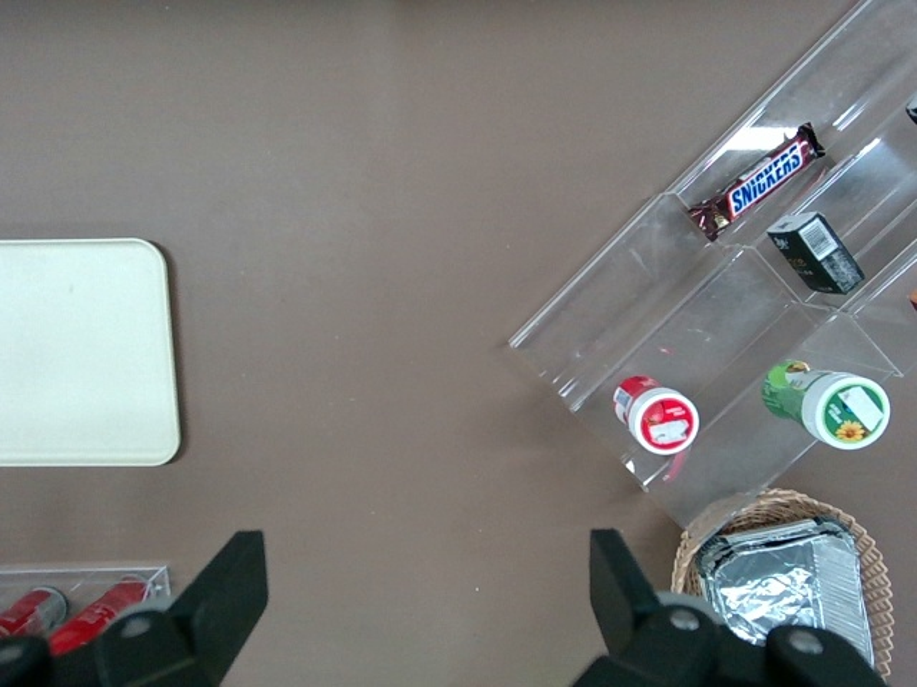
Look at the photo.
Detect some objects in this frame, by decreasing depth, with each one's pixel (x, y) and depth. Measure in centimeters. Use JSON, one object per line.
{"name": "small black box", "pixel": [808, 244], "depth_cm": 46.2}
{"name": "red white container", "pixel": [664, 421], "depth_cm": 41.8}

